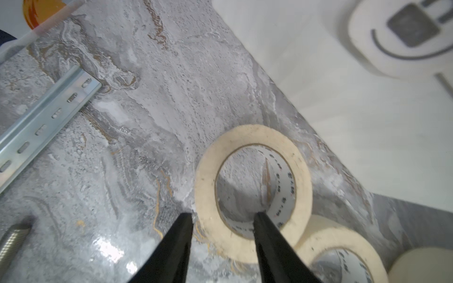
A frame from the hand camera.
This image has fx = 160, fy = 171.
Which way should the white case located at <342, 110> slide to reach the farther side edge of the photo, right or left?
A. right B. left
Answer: B
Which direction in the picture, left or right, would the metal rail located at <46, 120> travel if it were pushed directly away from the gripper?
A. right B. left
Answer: B
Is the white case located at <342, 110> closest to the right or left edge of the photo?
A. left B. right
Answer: B
